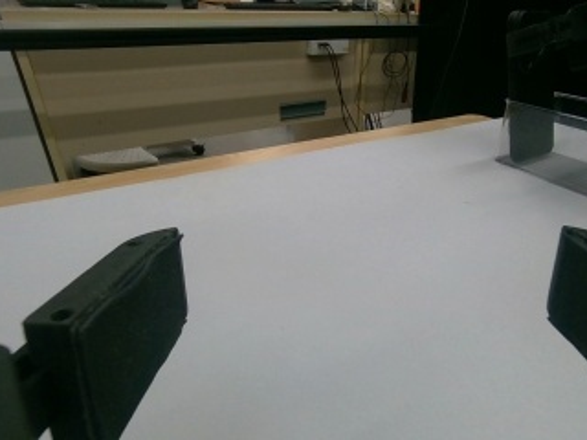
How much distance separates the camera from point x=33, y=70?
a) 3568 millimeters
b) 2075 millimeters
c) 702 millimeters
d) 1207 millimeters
d

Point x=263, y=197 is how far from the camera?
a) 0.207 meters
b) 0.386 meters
b

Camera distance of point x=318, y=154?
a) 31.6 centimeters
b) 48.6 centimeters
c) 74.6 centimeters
b

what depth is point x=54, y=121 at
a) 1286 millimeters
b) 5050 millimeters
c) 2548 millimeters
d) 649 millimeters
a

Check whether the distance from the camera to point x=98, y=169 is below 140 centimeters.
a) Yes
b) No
b

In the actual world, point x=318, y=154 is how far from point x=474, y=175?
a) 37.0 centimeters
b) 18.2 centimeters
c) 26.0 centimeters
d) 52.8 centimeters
b

